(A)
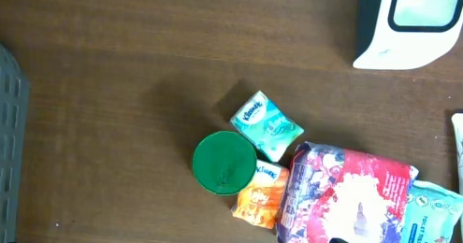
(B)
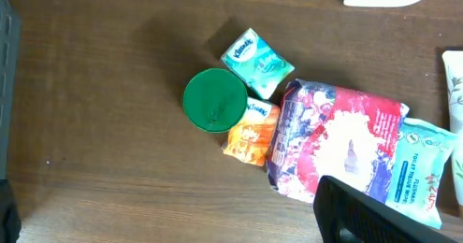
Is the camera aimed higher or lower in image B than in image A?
Lower
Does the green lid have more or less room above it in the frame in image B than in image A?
Less
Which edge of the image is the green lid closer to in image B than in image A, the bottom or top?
Top
